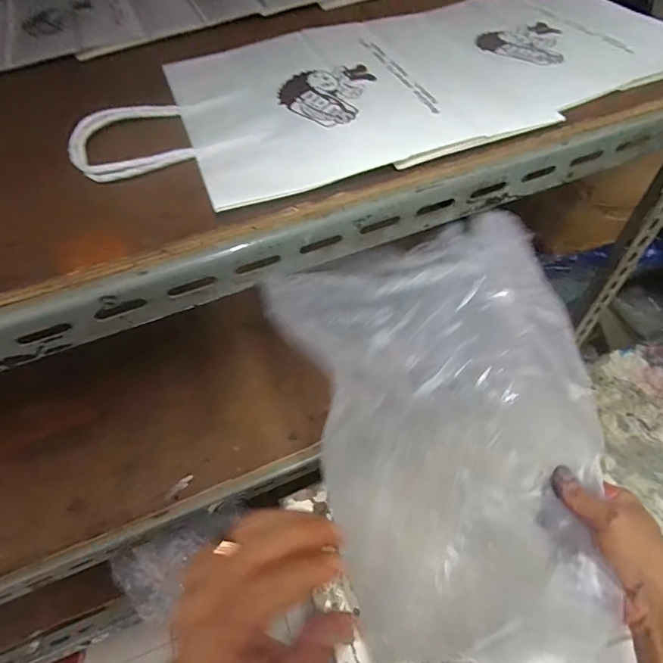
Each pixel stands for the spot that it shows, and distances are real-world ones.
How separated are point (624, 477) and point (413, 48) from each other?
1.997ft

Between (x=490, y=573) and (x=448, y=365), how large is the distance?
20.1cm

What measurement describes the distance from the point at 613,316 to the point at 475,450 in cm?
111.0

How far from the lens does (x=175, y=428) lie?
65.4 centimetres

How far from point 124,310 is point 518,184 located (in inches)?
12.87

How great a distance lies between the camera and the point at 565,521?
0.370 meters

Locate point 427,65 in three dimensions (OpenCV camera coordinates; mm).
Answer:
(89, -246, 411)

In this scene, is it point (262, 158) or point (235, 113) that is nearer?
point (262, 158)

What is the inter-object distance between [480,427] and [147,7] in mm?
599

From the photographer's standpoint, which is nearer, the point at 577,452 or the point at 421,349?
the point at 421,349

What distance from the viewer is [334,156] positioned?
0.332 meters

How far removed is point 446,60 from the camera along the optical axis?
16.50 inches

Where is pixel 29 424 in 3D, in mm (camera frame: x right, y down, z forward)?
(-453, 139, 666)

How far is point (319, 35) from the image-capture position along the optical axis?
448 mm

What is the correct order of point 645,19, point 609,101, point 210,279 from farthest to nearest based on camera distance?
point 645,19 > point 609,101 > point 210,279

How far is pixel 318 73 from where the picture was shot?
0.399 m

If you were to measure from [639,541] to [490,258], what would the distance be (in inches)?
9.61

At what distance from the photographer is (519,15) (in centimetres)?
47.9

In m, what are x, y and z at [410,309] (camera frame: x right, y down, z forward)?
(0.057, -0.016, 0.320)

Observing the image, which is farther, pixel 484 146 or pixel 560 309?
pixel 560 309

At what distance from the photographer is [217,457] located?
24.61 inches

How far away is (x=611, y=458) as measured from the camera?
0.633 m

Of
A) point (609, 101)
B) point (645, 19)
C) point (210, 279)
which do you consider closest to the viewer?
point (210, 279)
